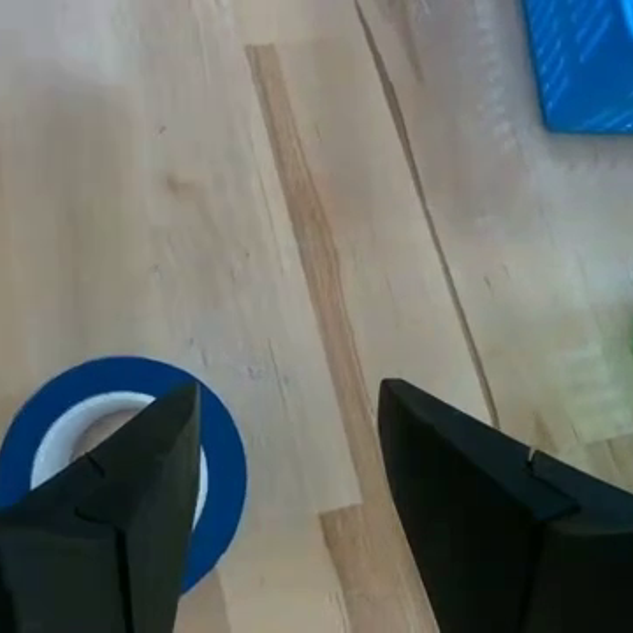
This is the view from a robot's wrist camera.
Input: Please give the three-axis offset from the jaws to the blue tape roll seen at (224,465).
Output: 0.016 m left, 0.028 m down and 0.022 m forward
